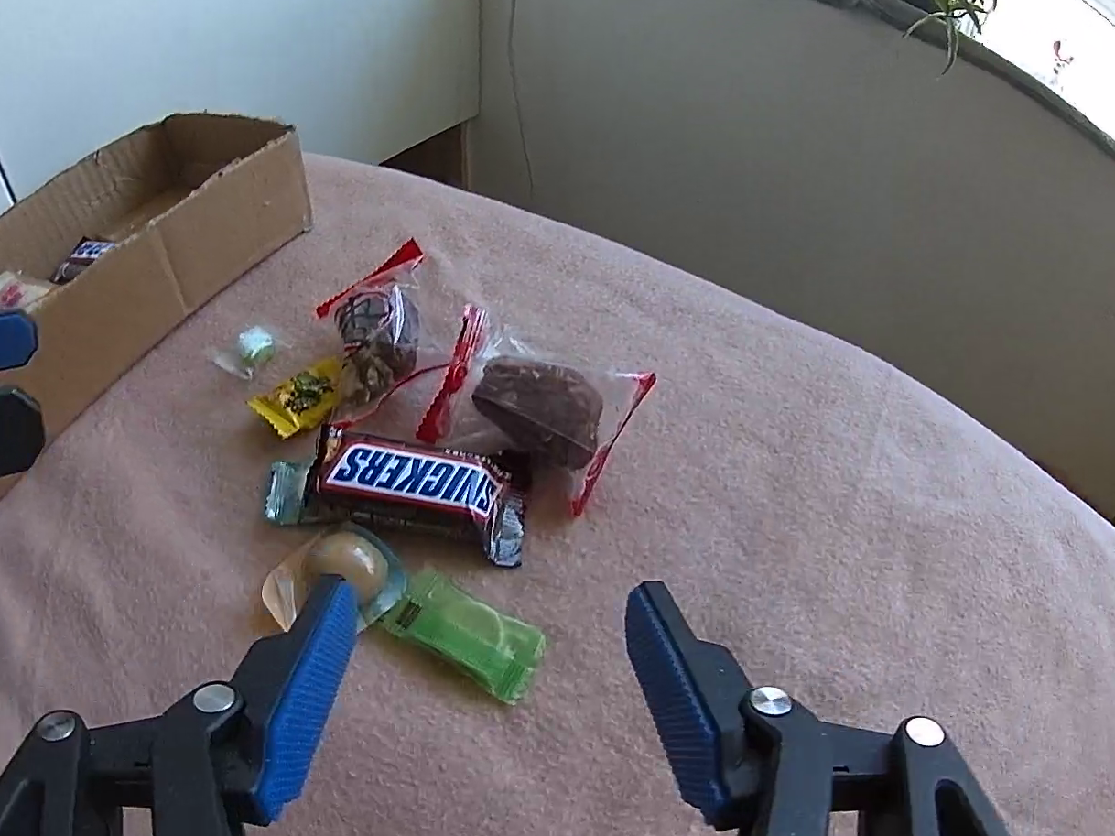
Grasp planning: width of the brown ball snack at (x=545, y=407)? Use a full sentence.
The true width of the brown ball snack at (x=545, y=407) is 3.2 cm.
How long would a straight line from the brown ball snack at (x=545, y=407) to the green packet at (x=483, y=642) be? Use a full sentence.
The real-world distance between the brown ball snack at (x=545, y=407) and the green packet at (x=483, y=642) is approximately 7.8 cm.
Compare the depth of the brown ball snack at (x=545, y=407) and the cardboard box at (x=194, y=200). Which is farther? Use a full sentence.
Comparing the cardboard box at (x=194, y=200) and the brown ball snack at (x=545, y=407), the more distant object is the cardboard box.
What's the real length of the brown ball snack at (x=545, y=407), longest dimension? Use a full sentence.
The true length of the brown ball snack at (x=545, y=407), not its pixel size, is 4.5 cm.
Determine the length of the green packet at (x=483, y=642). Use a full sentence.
Physically, the green packet at (x=483, y=642) is about 4.7 cm in length.
